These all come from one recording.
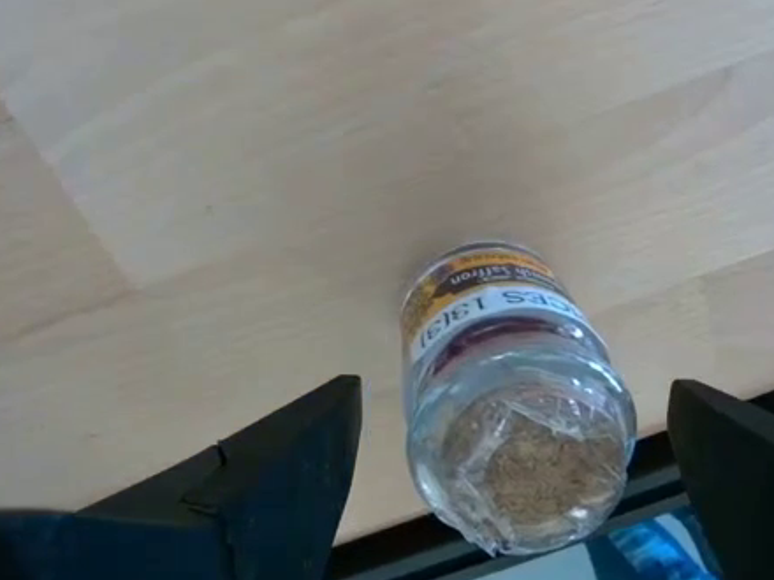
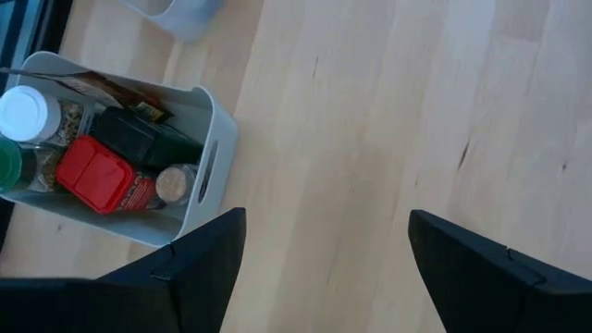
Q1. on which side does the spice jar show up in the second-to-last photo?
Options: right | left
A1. right

